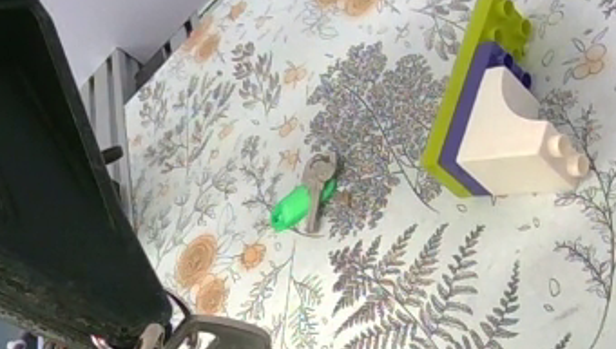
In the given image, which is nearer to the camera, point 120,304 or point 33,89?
point 120,304

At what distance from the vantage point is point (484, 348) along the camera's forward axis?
1.131 feet

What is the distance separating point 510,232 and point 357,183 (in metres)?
0.106

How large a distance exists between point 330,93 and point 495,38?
135 mm

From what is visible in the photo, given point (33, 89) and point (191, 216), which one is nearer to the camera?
point (33, 89)

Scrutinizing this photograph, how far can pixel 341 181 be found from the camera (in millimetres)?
465

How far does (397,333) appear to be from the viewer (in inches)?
14.91

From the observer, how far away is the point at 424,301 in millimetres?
379

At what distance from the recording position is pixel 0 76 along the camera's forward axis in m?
0.172

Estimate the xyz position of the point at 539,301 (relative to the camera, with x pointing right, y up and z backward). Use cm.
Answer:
(9.1, -5.3, -34.1)

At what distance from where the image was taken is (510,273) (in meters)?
0.357

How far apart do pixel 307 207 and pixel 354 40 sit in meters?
0.122

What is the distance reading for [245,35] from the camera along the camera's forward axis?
25.00 inches

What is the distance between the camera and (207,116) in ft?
2.010

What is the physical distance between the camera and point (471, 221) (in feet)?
1.268

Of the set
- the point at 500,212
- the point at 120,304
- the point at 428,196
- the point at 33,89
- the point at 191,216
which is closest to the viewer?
the point at 120,304

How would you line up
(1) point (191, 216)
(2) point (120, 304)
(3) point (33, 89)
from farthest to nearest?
(1) point (191, 216) > (3) point (33, 89) > (2) point (120, 304)

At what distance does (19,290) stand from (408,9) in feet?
1.296

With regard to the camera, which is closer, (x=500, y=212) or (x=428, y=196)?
(x=500, y=212)

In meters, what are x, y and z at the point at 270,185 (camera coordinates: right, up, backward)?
(-0.025, -0.007, -0.508)

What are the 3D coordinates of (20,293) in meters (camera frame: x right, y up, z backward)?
(-0.056, -0.023, -0.146)

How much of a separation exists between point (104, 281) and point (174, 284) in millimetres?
379

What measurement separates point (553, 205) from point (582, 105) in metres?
0.049
